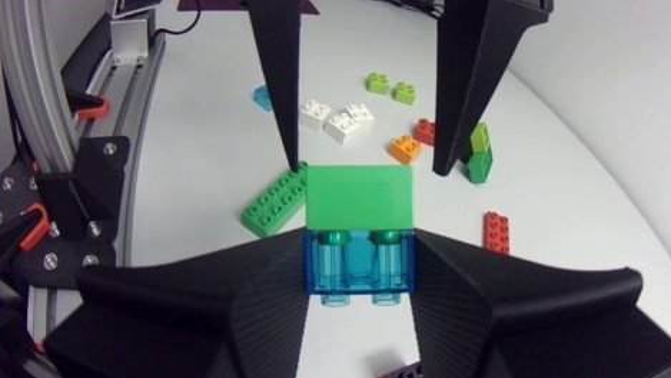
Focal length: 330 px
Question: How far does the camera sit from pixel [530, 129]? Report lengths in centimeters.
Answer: Maybe 57.3 centimeters.

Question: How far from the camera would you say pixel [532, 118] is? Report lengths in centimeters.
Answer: Close to 62.0 centimeters.

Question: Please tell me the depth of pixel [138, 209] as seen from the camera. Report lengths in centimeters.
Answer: Approximately 27.6 centimeters.

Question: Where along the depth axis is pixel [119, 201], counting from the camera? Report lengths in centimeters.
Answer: The depth is 22.9 centimeters.

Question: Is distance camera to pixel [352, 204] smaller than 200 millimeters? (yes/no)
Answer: Yes

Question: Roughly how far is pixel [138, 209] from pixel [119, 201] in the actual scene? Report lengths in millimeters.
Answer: I'd say 50 millimeters.

